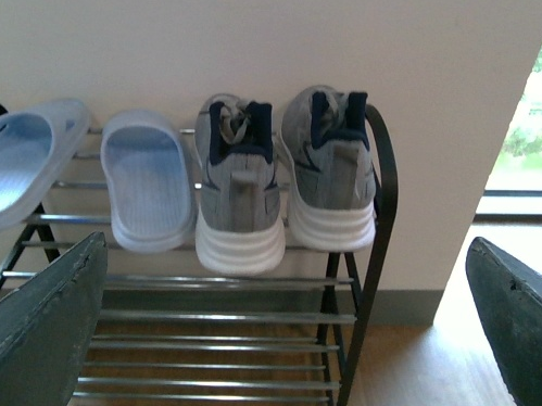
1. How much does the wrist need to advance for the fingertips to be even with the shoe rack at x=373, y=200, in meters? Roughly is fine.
0.24
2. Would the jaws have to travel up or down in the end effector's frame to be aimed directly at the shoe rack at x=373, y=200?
down
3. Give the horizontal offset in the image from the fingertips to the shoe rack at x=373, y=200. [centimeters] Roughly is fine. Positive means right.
10
